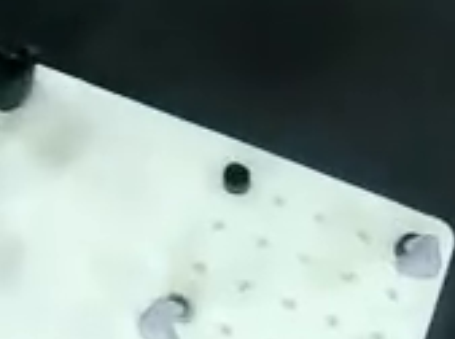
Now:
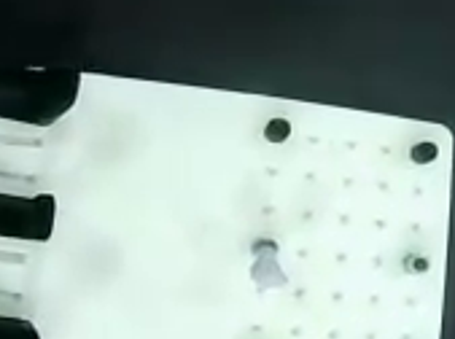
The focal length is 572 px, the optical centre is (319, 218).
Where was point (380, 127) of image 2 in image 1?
[366, 208]
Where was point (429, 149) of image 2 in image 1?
[417, 245]
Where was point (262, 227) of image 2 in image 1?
[187, 284]
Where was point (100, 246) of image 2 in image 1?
[12, 250]
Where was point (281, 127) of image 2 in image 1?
[240, 176]
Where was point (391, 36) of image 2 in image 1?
[409, 111]
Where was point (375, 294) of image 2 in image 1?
out of view
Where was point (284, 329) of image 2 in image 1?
out of view
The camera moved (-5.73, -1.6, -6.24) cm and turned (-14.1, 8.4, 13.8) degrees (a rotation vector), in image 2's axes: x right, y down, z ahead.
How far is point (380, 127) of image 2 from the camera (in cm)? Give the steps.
Same point in image 1: (366, 208)
Lens distortion: small
Without the rotation = (366, 208) rotated by (14.1, -8.4, -13.8) degrees = (261, 64)
Parallax in x = 261 − 380 = -119 px
Pixels from centre = 261 − 319 = -58 px
Depth = (focal length × move right − pixels from centre × move ahead) ÷ parallax = (572 × (-5.73) − (-58) × (-6.24)) ÷ (-119) = (-3277.56 − 361.92) ÷ (-119) = -3639.48 ÷ (-119) = 30.6 cm
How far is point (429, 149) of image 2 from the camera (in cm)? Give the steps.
Same point in image 1: (417, 245)
Lens distortion: small
Without the rotation = (417, 245) rotated by (14.1, -8.4, -13.8) degrees = (320, 90)
Parallax in x = 320 − 429 = -109 px
Pixels from centre = 320 − 319 = 1 px
Depth = (focal length × move right − pixels from centre × move ahead) ÷ parallax = (572 × (-5.73) − 1 × (-6.24)) ÷ (-109) = (-3277.56 − (-6.24)) ÷ (-109) = -3271.32 ÷ (-109) = 30.0 cm
